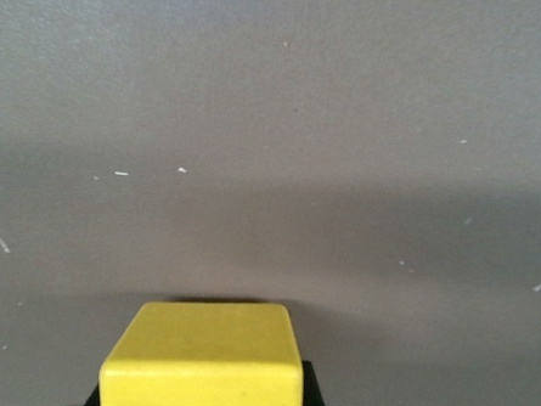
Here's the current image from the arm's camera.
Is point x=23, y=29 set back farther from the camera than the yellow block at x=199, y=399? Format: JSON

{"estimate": true}

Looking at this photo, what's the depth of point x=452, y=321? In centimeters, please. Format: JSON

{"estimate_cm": 17.1}

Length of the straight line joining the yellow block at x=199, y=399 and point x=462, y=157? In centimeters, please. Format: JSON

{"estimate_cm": 11.3}

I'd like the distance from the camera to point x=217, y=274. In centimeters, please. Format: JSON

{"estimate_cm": 17.0}

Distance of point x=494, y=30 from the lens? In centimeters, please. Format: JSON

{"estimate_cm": 15.3}

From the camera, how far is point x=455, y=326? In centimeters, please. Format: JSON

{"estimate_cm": 17.2}

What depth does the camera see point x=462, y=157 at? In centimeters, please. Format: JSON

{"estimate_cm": 16.0}

